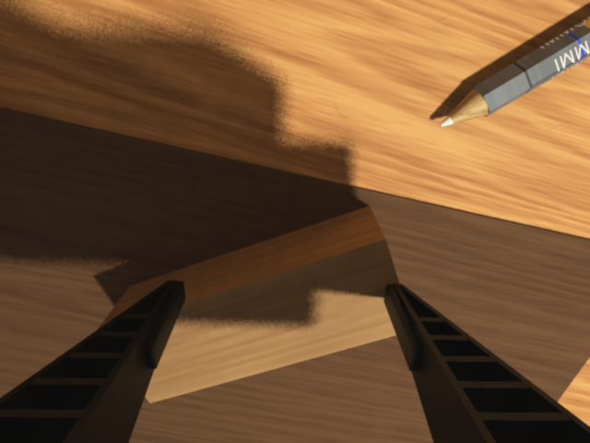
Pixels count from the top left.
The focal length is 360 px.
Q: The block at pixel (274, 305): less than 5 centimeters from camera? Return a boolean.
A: false
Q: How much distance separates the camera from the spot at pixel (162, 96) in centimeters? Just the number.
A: 12.0
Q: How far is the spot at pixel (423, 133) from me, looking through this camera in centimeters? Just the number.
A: 12.4
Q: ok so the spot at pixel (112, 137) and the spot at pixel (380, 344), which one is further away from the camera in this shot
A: spot at pixel (380, 344)
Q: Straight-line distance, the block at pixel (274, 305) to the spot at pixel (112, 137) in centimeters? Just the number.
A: 7.9
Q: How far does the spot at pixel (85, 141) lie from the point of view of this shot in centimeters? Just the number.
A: 12.5
